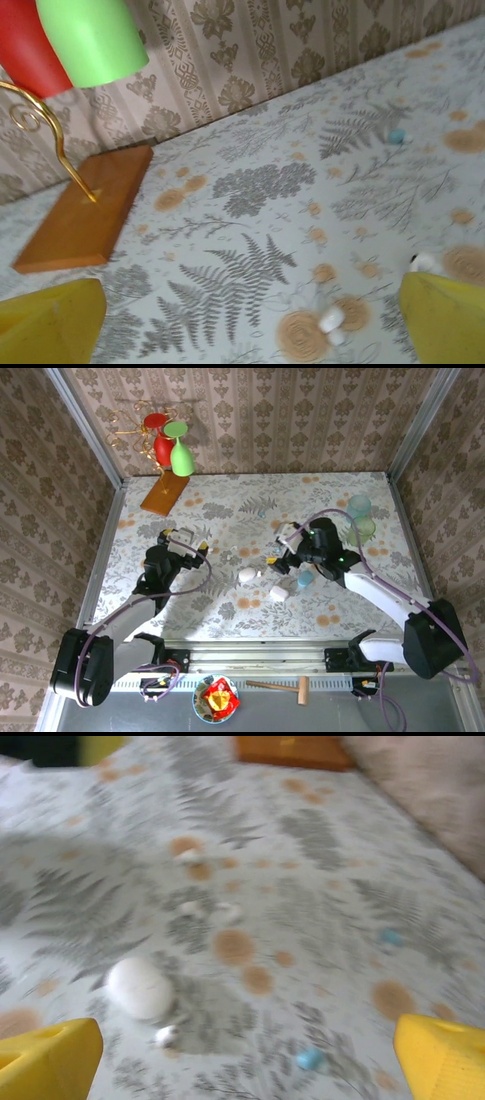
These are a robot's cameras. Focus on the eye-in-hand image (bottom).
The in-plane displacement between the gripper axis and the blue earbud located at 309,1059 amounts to 5.3 centimetres to the right and 13.8 centimetres down.
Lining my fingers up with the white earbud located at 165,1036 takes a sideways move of 6.5 centimetres to the left.
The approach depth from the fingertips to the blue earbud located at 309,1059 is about 10.2 centimetres.
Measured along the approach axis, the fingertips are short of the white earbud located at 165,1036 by 10.5 centimetres.
